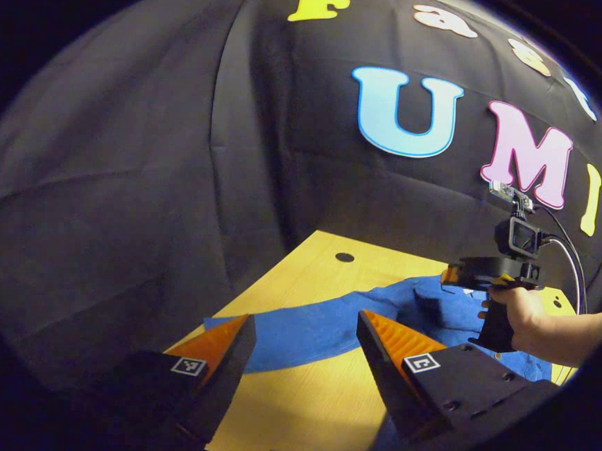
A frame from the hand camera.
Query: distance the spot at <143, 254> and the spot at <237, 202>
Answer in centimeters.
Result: 38.3
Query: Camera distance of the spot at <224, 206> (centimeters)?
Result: 75.4
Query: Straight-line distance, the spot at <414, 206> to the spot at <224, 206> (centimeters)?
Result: 63.1
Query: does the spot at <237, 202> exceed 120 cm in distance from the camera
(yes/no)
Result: No
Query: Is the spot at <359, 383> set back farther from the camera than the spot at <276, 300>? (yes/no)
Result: No
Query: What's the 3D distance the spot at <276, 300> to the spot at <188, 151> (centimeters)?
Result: 56.2
